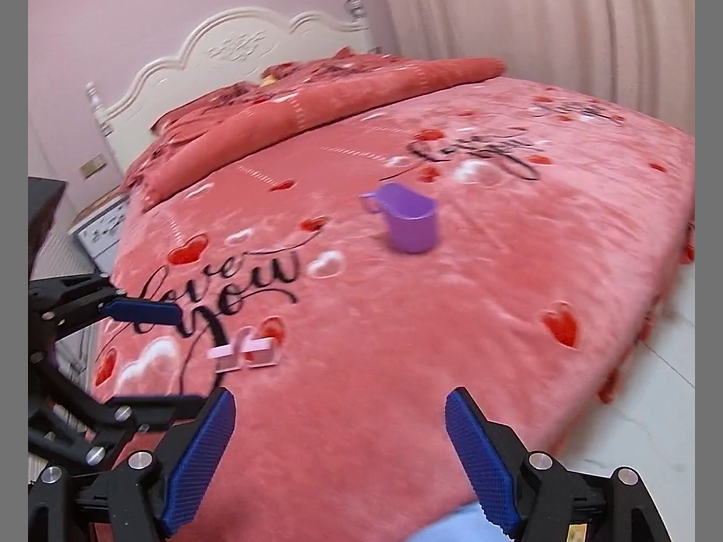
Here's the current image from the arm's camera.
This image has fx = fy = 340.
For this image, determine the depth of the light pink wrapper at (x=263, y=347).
284 millimetres

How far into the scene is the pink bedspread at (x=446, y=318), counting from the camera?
302 millimetres

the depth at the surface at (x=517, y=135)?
675 millimetres

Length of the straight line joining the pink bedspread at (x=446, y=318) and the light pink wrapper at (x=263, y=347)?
168 millimetres

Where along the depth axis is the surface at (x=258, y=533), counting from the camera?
180 millimetres

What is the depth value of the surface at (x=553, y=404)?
246 millimetres

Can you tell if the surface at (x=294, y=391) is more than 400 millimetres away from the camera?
no

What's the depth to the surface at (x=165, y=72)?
1481 millimetres

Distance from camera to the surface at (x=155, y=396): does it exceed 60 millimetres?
yes

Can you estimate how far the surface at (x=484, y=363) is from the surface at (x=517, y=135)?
623 millimetres

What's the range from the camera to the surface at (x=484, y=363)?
265 millimetres

